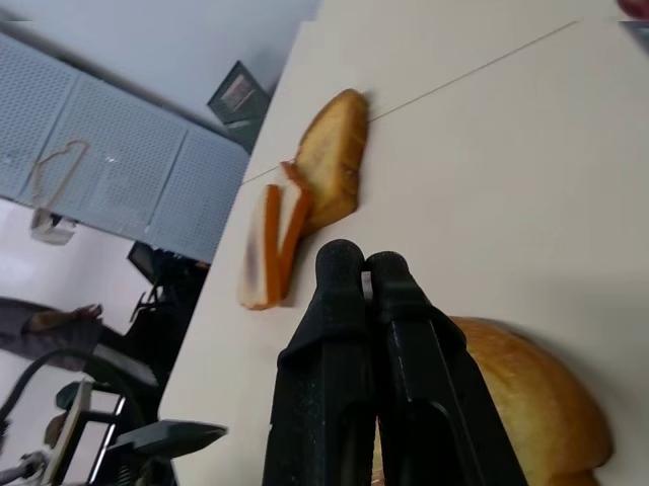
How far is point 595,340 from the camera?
0.433 feet

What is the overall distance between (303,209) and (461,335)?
26.4 cm

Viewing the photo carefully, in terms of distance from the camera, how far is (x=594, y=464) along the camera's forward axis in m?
0.12

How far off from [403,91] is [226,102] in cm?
88.6

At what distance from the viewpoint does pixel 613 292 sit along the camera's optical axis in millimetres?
133

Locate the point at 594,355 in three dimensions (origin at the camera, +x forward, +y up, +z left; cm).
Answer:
(13.1, -3.7, -9.2)

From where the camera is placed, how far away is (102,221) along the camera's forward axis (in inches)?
52.68

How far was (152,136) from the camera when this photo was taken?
4.485 ft

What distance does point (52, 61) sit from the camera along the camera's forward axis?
123.3 cm

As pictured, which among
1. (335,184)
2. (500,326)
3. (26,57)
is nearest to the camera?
(500,326)

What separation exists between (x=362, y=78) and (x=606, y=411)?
351 millimetres

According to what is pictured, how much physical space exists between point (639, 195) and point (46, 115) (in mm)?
1528

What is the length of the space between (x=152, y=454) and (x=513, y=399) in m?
0.19

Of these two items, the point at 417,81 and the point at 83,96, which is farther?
the point at 83,96

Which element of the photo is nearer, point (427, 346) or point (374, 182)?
point (427, 346)

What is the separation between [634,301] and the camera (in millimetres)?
127

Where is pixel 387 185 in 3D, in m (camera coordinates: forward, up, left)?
(0.281, 0.041, -0.048)

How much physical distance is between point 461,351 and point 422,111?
0.796 ft

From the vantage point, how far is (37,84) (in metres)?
1.22

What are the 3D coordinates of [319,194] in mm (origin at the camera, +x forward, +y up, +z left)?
(328, 41, 0)

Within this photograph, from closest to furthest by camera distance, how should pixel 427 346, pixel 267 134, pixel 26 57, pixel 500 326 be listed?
pixel 427 346
pixel 500 326
pixel 267 134
pixel 26 57

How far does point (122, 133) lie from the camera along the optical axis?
1.33m

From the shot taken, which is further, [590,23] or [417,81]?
[417,81]
